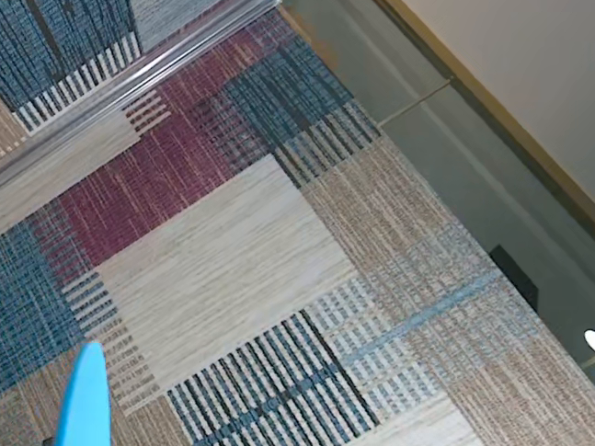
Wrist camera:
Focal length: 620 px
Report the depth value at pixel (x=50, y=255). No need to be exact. ~90 cm.
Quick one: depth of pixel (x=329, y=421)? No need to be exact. ~86 cm.
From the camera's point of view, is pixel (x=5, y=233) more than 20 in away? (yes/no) Yes.
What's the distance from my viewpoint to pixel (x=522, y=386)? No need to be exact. ~88 cm.
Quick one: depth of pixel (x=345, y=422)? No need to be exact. ~86 cm.
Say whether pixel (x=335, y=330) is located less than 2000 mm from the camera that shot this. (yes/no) Yes.
